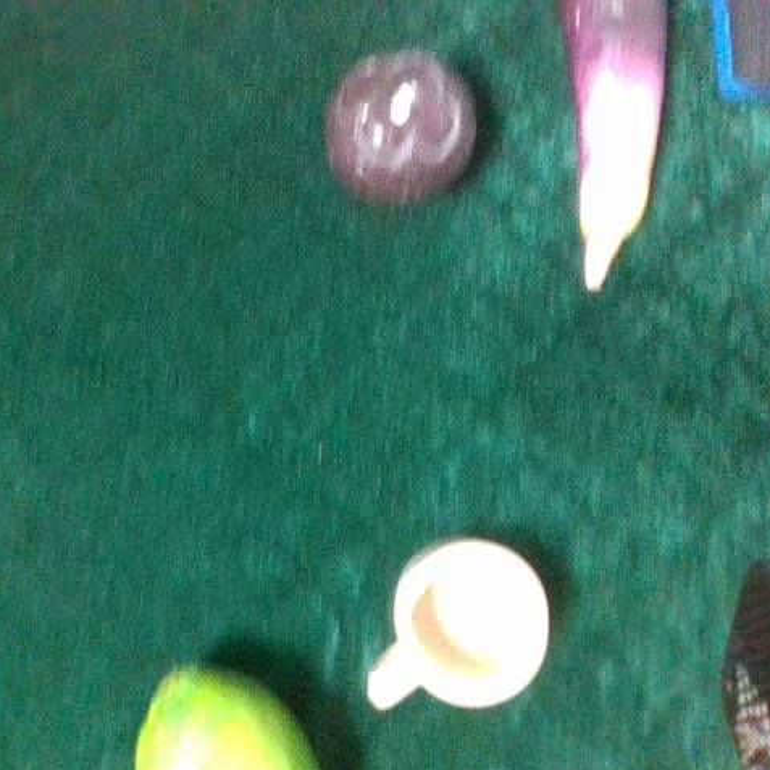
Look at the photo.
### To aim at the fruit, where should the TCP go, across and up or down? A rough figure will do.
1 in left, 7 in down

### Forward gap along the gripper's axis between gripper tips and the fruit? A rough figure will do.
7 in

